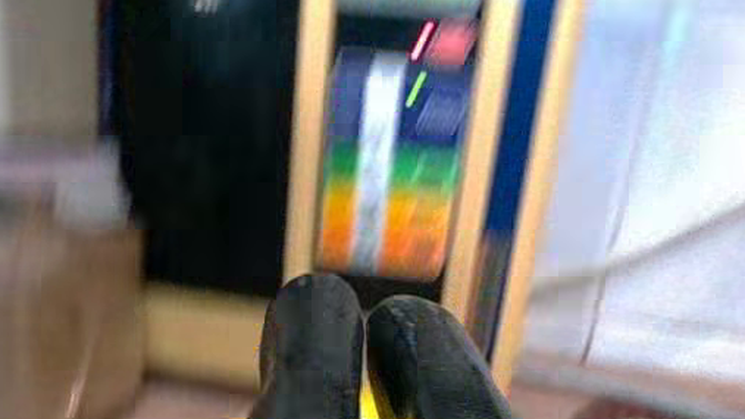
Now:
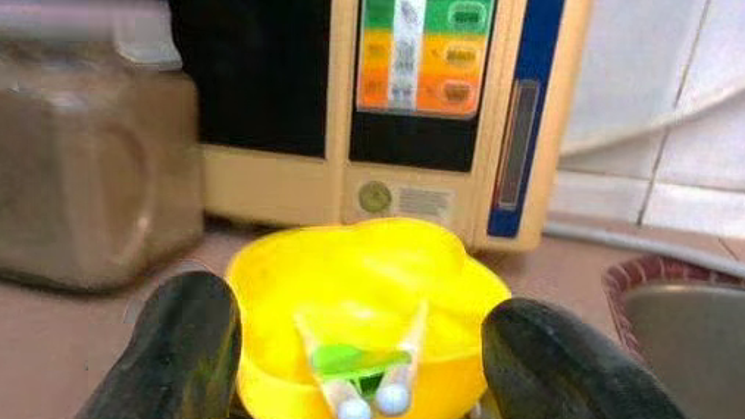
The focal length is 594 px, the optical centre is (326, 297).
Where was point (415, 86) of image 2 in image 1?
[379, 243]
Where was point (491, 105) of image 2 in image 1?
[458, 262]
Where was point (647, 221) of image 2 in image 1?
[592, 356]
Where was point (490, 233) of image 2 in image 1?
hidden
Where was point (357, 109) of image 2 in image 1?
[318, 263]
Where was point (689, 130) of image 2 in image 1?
[626, 270]
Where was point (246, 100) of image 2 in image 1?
[195, 250]
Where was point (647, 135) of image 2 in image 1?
[588, 275]
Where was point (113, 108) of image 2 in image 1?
[48, 272]
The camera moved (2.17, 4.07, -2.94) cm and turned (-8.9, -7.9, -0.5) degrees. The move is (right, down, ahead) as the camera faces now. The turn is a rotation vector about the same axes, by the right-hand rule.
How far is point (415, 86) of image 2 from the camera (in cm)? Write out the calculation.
Same point in image 1: (379, 243)
Lens distortion: small
Without the rotation = (379, 243) rotated by (8.9, 7.9, 0.5) degrees = (467, 146)
Shift in y = 146 - 86 = 60 px
Pixels from centre = 146 - 297 = -151 px
Depth = (focal length * move down - pixels from centre * move ahead) / shift = (594 * 4.07 - (-151) * (-2.94)) / 60 = (2417.58 - 443.94) / 60 = 1973.64 / 60 = 32.9 cm
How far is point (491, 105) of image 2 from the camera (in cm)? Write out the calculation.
Same point in image 1: (458, 262)
Lens distortion: small
Without the rotation = (458, 262) rotated by (8.9, 7.9, 0.5) degrees = (552, 166)
Shift in x = 552 - 491 = 61 px
Pixels from centre = 552 - 326 = 226 px
Depth = (focal length * move right - pixels from centre * move ahead) / shift = (594 * 2.17 - 226 * (-2.94)) / 61 = (1288.98 - (-664.44)) / 61 = 1953.42 / 61 = 32.0 cm
